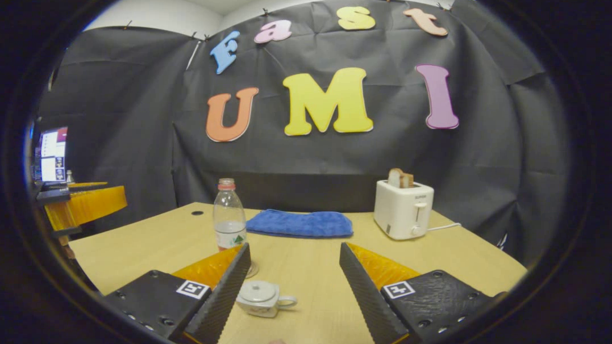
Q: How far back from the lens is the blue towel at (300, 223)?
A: roughly 0.594 meters
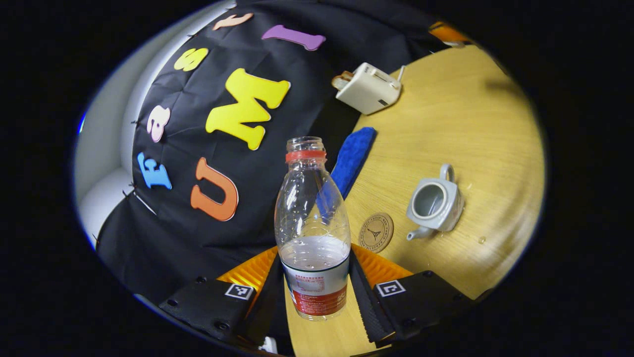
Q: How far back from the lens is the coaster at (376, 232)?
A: roughly 0.276 meters
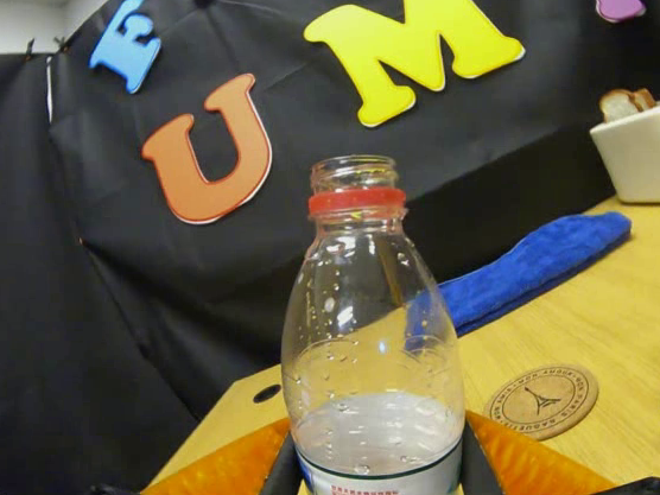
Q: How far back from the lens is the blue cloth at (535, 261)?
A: roughly 0.423 meters
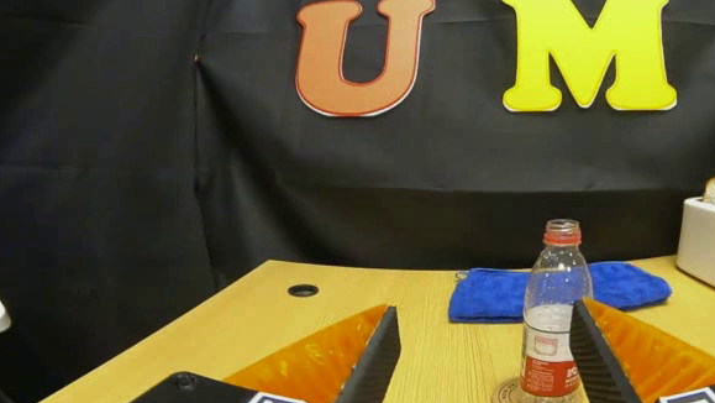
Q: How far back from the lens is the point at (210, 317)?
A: roughly 0.524 meters
